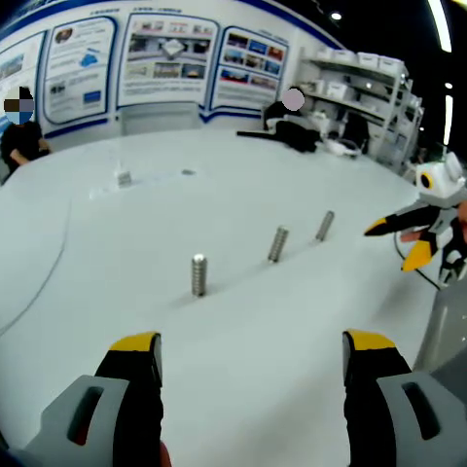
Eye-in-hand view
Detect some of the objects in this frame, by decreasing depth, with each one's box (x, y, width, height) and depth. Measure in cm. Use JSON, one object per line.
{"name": "white storage box", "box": [312, 80, 15, 14], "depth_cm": 213.6}
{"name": "white storage box", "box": [397, 118, 16, 18], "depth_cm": 207.2}
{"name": "white storage box", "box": [327, 82, 21, 18], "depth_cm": 199.0}
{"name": "gray chair", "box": [120, 102, 81, 34], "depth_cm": 75.8}
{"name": "silver metal spring", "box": [315, 211, 20, 30], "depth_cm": 35.1}
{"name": "silver metal spring", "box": [268, 226, 21, 37], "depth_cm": 26.3}
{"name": "silver metal spring", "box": [192, 254, 15, 43], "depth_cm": 19.3}

